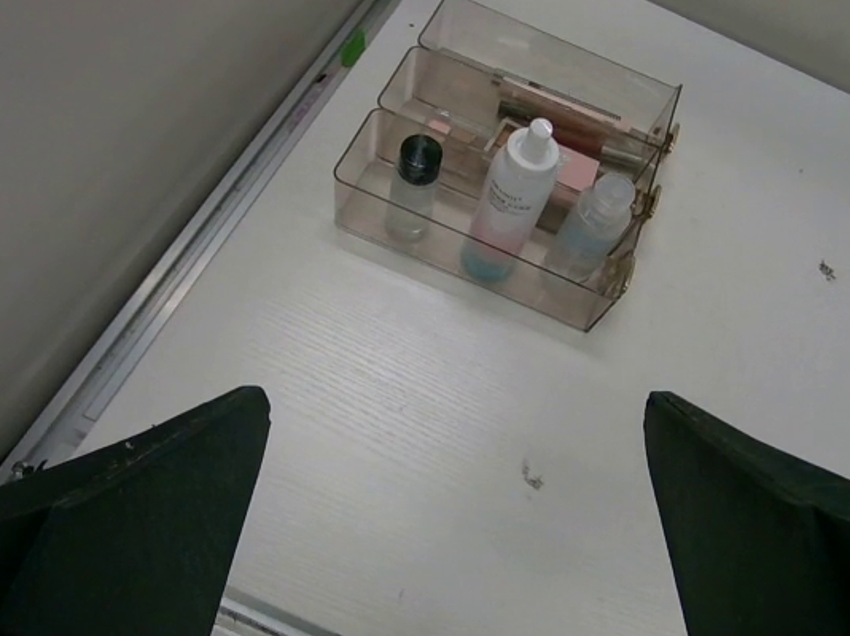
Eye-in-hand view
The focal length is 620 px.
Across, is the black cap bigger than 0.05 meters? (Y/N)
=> N
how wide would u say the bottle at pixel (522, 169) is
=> About 0.042 meters
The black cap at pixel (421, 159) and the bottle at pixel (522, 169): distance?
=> About 0.079 meters
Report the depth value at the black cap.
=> About 0.419 meters
